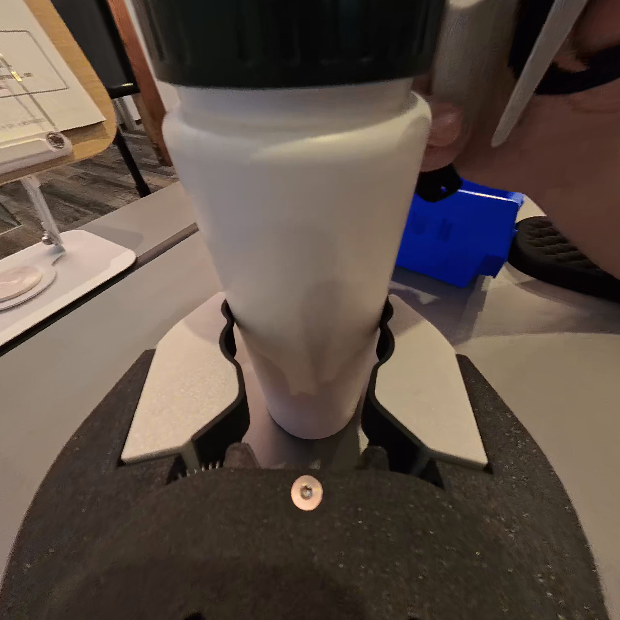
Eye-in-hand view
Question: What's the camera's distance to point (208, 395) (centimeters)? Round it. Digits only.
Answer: 7

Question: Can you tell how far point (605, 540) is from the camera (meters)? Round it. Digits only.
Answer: 0.14

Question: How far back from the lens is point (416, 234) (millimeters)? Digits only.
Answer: 266

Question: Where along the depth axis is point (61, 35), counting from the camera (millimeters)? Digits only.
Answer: 232

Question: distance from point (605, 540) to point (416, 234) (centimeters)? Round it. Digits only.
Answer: 24

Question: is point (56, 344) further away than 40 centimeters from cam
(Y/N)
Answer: N

